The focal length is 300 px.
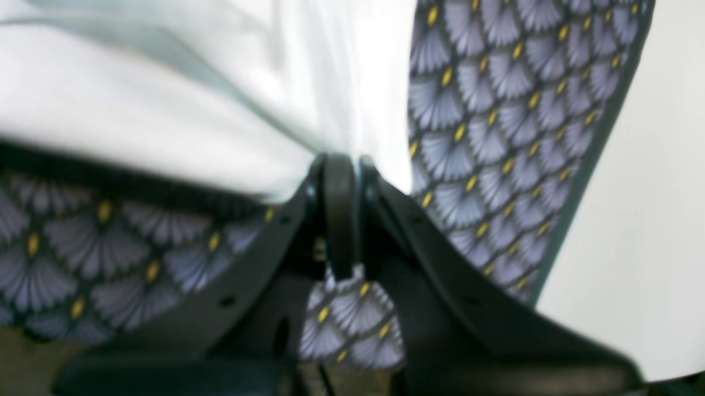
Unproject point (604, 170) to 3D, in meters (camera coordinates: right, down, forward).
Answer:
(0.176, -0.020, 0.209)

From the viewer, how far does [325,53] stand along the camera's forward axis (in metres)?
0.115

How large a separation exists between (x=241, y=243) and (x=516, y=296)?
177mm

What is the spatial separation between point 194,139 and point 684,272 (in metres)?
0.424

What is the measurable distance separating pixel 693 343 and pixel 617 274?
21.2cm

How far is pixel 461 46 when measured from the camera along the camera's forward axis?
5.91 inches

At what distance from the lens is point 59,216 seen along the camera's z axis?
4.20 inches

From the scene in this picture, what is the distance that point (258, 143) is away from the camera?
0.379 feet

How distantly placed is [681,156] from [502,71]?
20.9cm

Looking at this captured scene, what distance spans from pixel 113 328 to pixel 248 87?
109mm

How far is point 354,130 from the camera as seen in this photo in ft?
0.402

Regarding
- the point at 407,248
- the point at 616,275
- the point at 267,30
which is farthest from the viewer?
the point at 616,275

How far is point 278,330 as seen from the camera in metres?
0.070

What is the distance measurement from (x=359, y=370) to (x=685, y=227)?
0.322 m

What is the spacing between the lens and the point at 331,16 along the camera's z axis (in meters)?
0.114

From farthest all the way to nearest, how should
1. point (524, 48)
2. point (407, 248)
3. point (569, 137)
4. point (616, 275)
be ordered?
point (616, 275), point (569, 137), point (524, 48), point (407, 248)

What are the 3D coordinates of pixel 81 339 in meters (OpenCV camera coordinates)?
(-0.105, 0.055, 0.115)

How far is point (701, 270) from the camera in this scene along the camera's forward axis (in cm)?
29.7

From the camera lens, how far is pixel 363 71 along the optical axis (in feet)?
0.396

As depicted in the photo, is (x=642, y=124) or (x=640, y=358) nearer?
(x=642, y=124)

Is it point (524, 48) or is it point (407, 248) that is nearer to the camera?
point (407, 248)

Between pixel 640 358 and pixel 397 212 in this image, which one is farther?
pixel 640 358

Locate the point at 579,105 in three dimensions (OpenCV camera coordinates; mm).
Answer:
(142, -58, 187)
